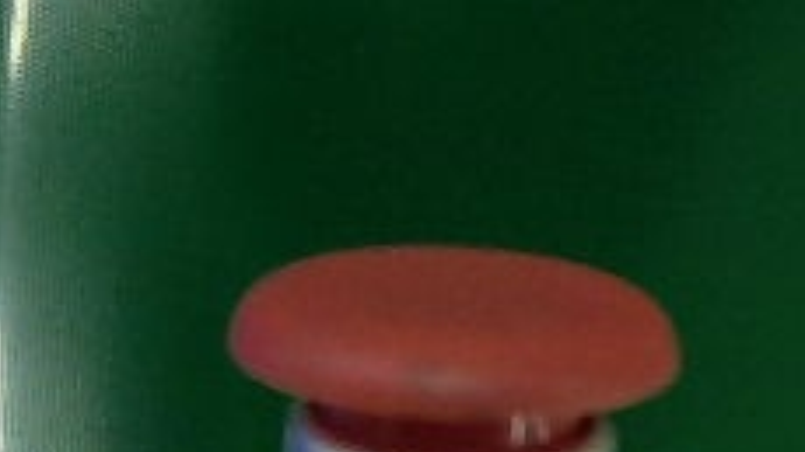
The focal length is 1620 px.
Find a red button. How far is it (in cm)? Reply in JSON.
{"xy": [383, 331], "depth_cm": 14.6}
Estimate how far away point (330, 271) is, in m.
0.16
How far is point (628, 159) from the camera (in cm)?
26.8
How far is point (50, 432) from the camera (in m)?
0.28
